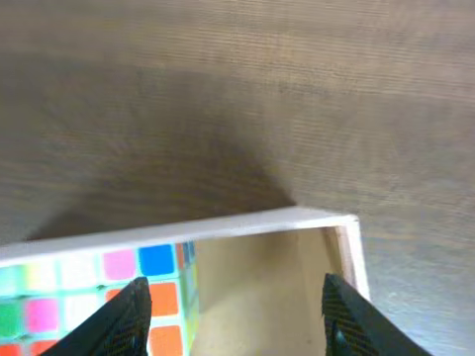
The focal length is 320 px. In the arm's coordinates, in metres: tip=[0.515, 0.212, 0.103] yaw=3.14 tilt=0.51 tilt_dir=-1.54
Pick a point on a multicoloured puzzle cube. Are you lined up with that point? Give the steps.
Multicoloured puzzle cube: pixel (18, 306)
Where the gripper would land: (231, 245)
Gap right in the picture ~ -0.099 m
Gap up in the picture ~ -0.021 m
Picture right, in the arm's axes = (cos(yaw), sin(yaw)) = (cos(3.14), sin(3.14)) = (-1.000, 0.002)
Picture up, in the arm's axes = (-sin(yaw), cos(yaw)) = (-0.002, -1.000)
Move = gap right * picture right + gap up * picture up = -0.099 * (-1.000, 0.002) + (-0.021) * (-0.002, -1.000) = (0.099, 0.021) m
Goal = tip + move = (0.515, 0.212) + (0.099, 0.021) = (0.614, 0.233) m
Length of the move = sqrt(0.099**2 + 0.021**2) = 0.101 m
Lined up (within 0.02 m)? 0.101 >= 0.02, so no
